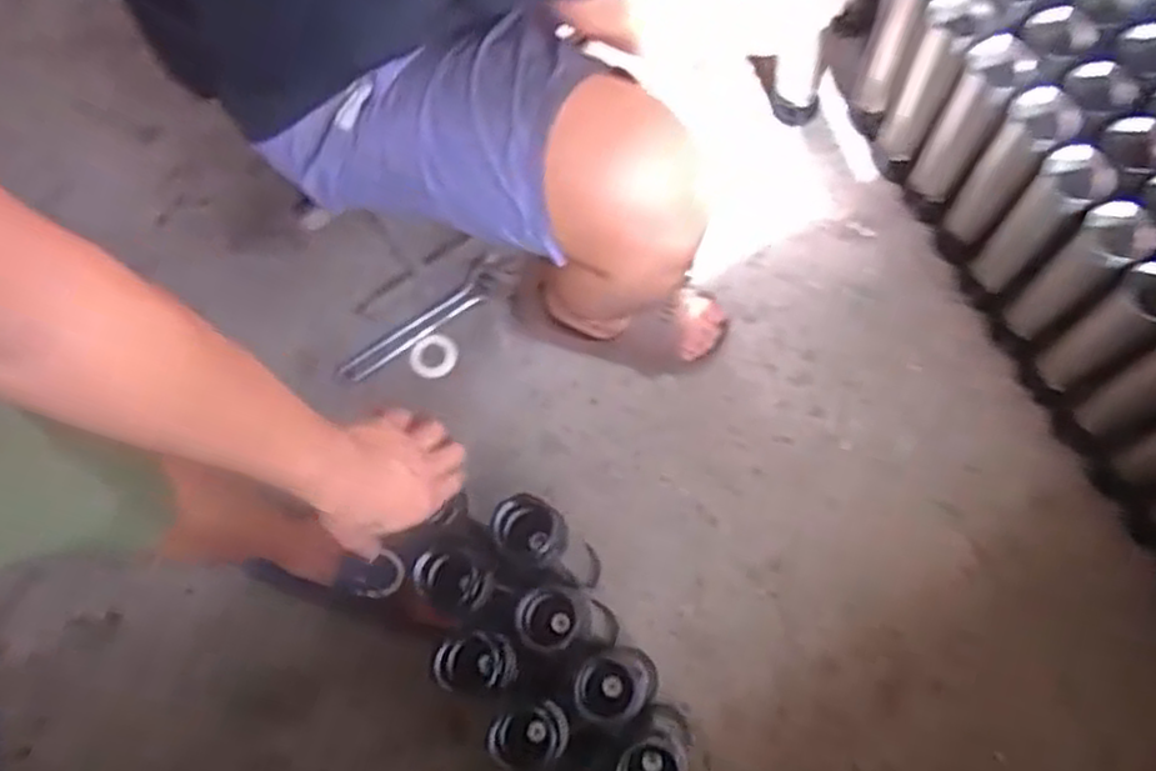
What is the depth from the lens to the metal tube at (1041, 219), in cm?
104.9
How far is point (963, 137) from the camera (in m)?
1.038
